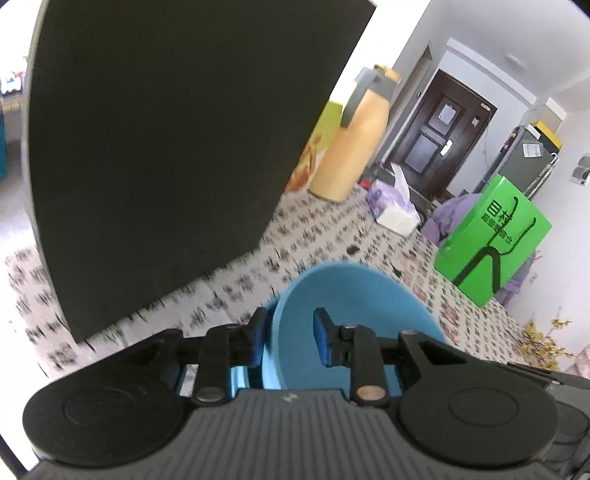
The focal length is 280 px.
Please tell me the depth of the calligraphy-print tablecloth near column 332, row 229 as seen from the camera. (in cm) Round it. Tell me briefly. Roughly 52 cm from the viewpoint.
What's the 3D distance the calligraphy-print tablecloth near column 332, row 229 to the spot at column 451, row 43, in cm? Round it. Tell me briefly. About 495 cm, straight-line.
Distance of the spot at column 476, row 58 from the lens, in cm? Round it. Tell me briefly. About 297 cm from the camera.
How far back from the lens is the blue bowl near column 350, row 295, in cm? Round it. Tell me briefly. 20 cm or so.
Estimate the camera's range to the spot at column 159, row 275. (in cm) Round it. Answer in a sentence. That's 23 cm.
